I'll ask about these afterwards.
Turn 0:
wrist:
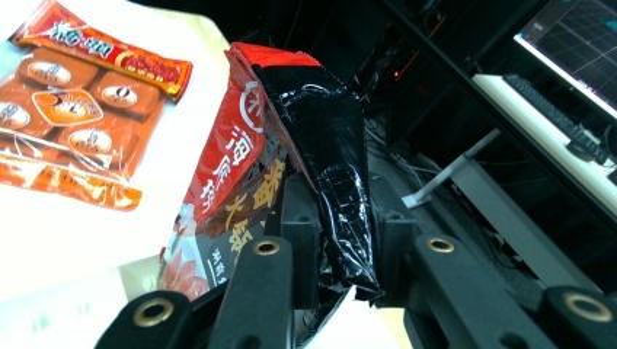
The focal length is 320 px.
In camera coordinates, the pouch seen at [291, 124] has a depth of 9.6cm.
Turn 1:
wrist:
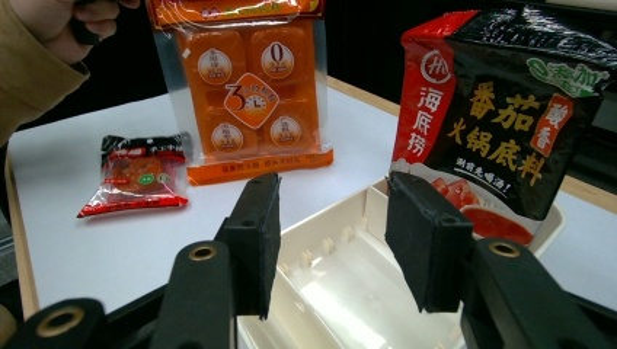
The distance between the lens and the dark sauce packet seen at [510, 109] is 19.9cm.
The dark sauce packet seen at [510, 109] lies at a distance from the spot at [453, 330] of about 16.4cm.
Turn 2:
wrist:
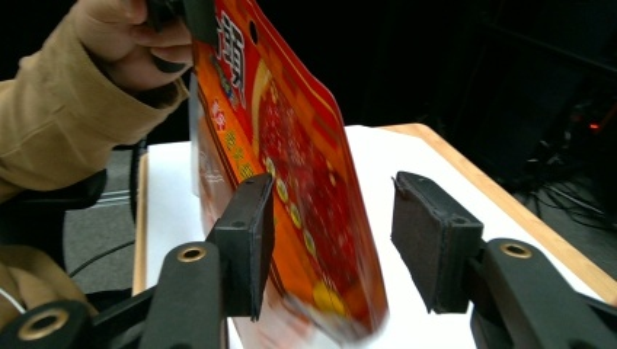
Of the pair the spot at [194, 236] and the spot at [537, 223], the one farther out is the spot at [537, 223].
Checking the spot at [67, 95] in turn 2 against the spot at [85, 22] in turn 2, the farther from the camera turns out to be the spot at [67, 95] in turn 2.
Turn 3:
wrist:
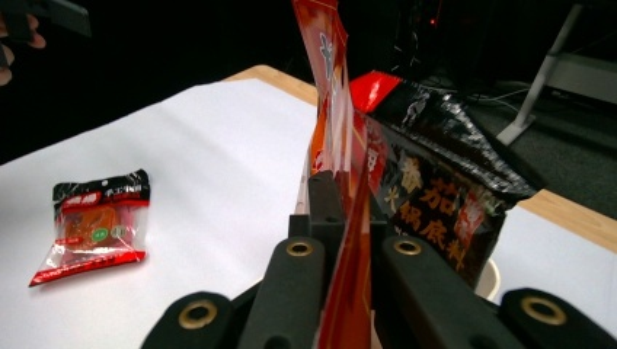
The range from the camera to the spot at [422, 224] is 20.8cm.
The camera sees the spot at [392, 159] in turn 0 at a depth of 191.2cm.
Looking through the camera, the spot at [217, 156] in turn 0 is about 18.9cm away.
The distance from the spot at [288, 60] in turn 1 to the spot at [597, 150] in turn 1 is 199.8cm.
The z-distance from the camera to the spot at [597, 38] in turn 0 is 111.0cm.
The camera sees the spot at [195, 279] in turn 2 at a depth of 5.9cm.
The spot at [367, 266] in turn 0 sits 7.7cm from the camera.
